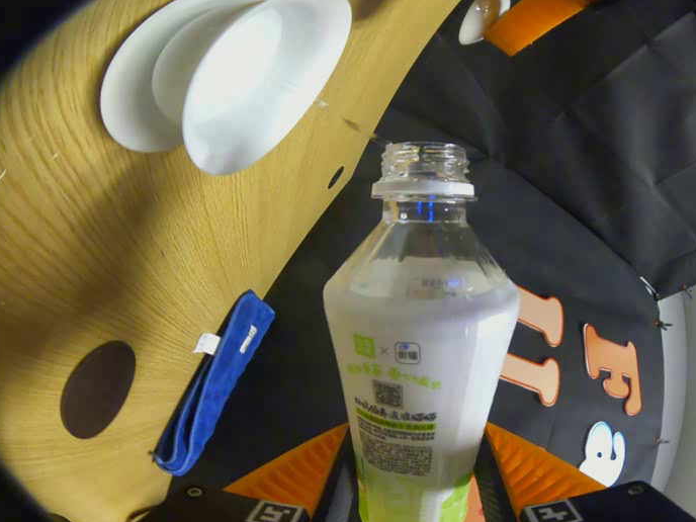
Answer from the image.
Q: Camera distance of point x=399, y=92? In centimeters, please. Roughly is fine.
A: Approximately 77 cm.
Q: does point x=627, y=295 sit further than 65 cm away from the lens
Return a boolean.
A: true
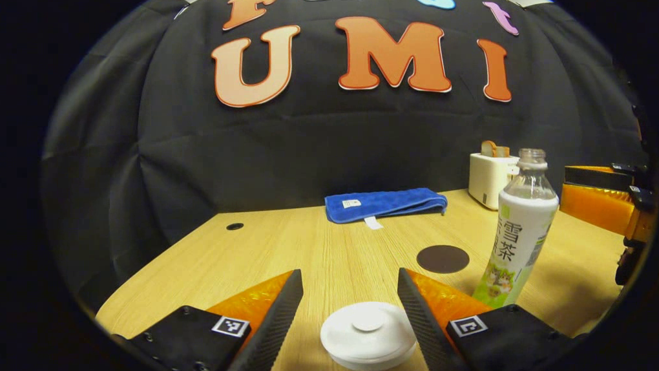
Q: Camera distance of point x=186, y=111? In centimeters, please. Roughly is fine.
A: Approximately 53 cm.
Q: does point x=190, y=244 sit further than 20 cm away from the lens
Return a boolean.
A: true
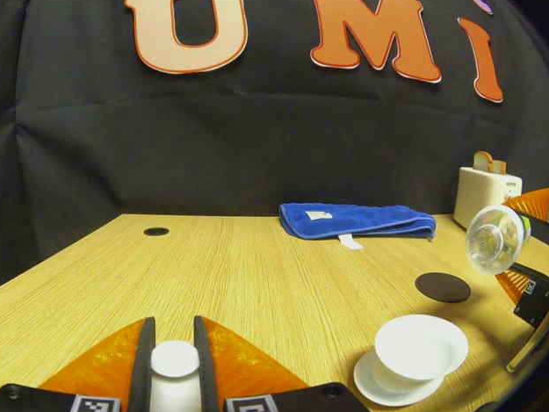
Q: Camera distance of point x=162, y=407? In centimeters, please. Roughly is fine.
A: Approximately 7 cm.
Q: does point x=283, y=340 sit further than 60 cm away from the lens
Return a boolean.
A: false
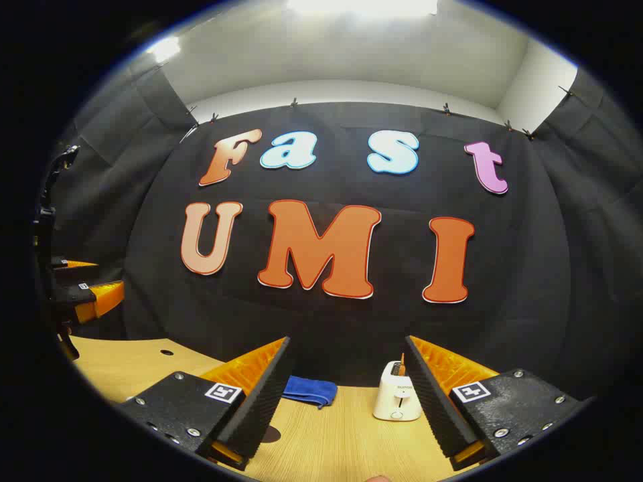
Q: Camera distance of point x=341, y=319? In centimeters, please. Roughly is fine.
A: Approximately 57 cm.
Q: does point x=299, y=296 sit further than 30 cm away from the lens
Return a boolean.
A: true
